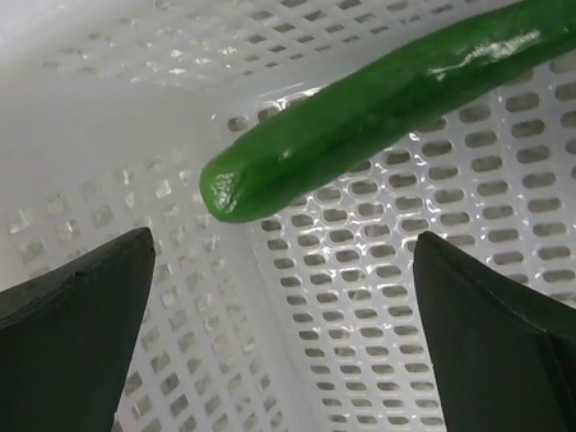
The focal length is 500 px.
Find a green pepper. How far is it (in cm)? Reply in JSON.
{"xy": [357, 116], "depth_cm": 16.6}
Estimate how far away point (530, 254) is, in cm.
18.6
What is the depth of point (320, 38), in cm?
16.1
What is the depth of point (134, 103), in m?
0.177
